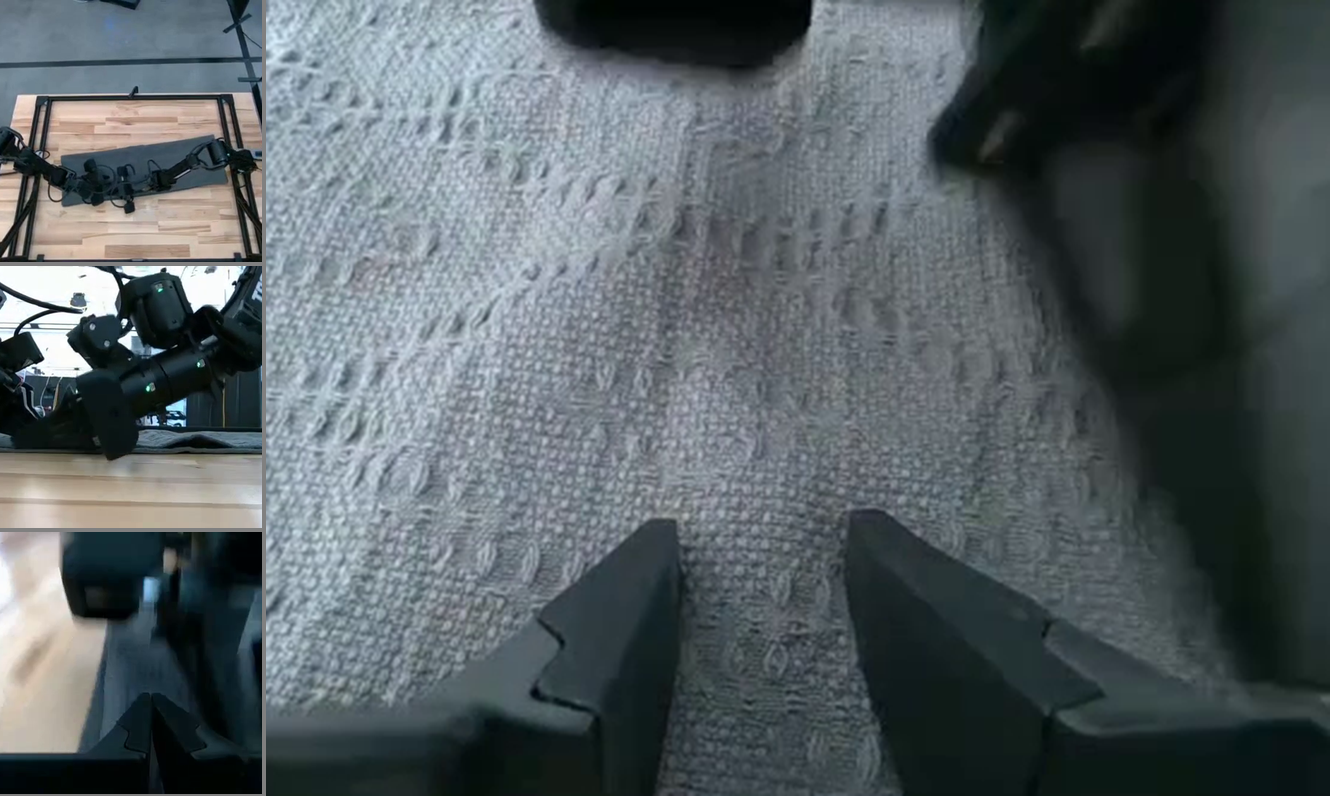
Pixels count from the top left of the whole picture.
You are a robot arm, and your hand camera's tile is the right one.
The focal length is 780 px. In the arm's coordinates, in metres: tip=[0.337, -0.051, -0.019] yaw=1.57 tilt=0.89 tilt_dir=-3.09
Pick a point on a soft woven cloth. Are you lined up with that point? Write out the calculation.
Soft woven cloth: at (528, 370)
Going straight down, the gripper lands at: (774, 561)
Offset right in the image ≈ -0.034 m
Offset up in the image ≈ 0.027 m
Image right, in the arm's axes = (cos(yaw), sin(yaw)) = (cos(1.57), sin(1.57)) = (0.001, 1.000)
Image up, in the arm's axes = (-sin(yaw), cos(yaw)) = (-1.000, 0.001)
Move = offset right × image right + offset up × image up = -0.034 × (0.001, 1.000) + 0.027 × (-1.000, 0.001) = (-0.027, -0.034) m
Target = tip + move = (0.337, -0.051) + (-0.027, -0.034) = (0.310, -0.085) m
Length of the move = √((-0.027)² + (-0.034)²) = 0.043 m
Lined up (within 0.02 m)? 0.043 ≥ 0.02, so no
